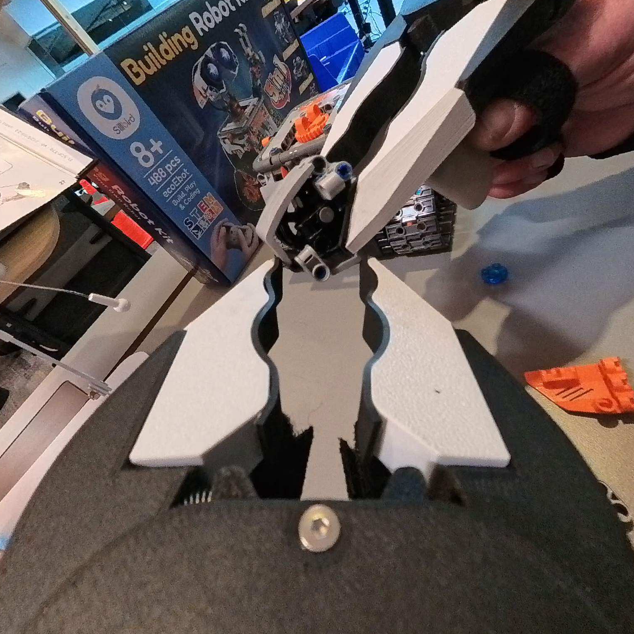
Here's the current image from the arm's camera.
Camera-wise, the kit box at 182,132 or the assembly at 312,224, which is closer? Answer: assembly
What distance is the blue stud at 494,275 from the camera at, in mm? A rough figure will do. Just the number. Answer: 216
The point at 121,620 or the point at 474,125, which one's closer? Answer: point at 121,620
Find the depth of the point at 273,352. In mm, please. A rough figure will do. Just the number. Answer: 289
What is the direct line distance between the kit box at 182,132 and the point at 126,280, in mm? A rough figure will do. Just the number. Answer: 1290
